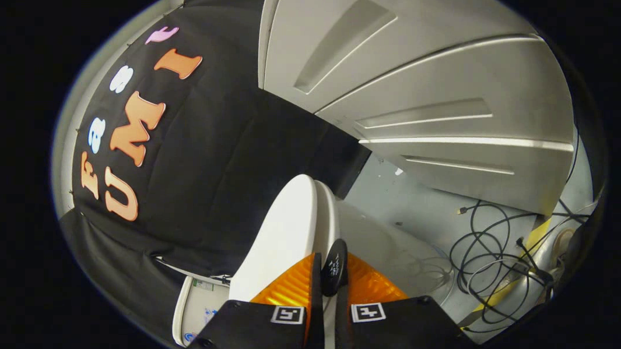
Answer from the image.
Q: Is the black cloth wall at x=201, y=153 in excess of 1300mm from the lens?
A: No.
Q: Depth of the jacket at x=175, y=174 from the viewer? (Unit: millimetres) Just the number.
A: Not visible.
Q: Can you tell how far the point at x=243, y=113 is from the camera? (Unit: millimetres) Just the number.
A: 836
